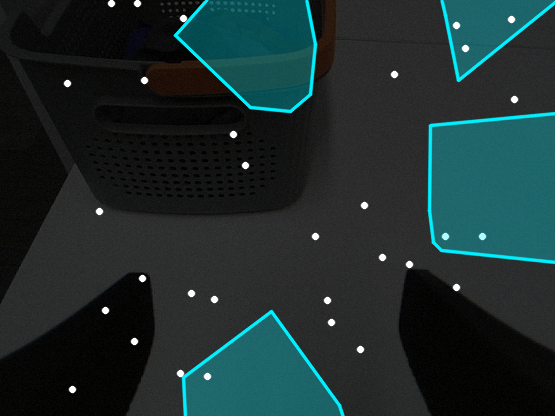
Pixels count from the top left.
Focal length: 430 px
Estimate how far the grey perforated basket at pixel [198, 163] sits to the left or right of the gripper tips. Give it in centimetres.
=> 6.6 cm left
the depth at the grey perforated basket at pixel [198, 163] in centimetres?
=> roughly 38.7 cm
